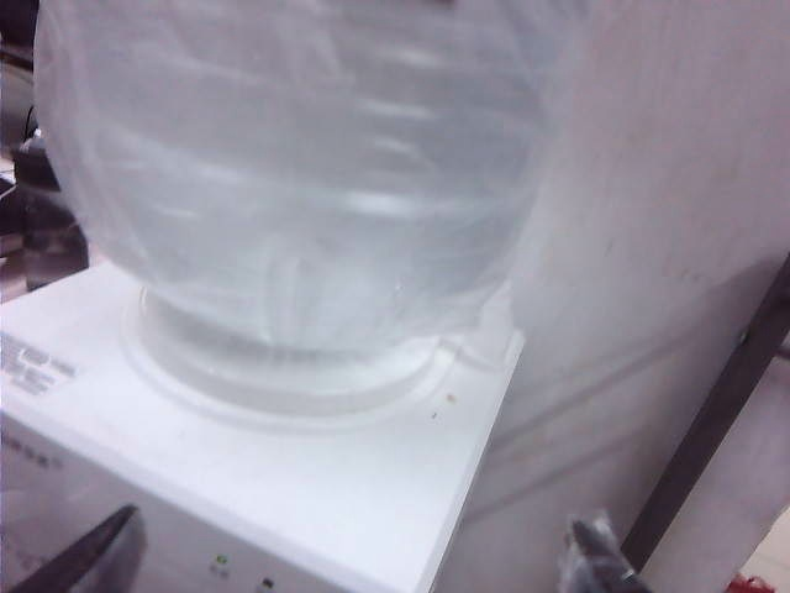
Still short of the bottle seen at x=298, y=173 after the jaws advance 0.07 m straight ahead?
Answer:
yes
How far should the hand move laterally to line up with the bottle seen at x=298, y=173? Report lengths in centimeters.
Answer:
left 3.3 cm
